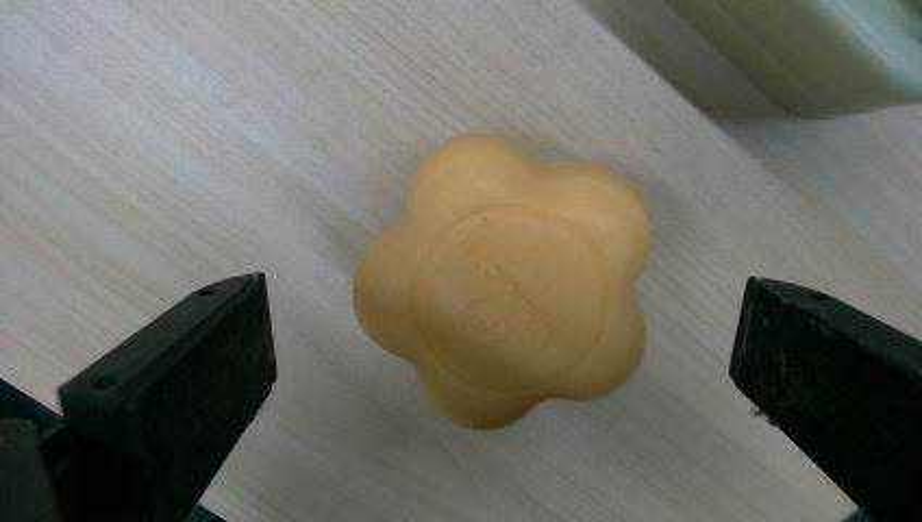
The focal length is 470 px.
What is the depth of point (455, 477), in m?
0.151
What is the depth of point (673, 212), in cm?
12.6
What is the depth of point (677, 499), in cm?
15.1
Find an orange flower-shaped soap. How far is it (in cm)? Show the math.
Location: (503, 279)
Edges: (368, 250), (642, 327)
Apparent size = sqrt((642 - 368)**2 + (327 - 250)**2) = 285 px
Real size ~ 6.0 cm
Depth = focal length * real size / apparent size = 470 * 6.0 / 285 = 9.9 cm
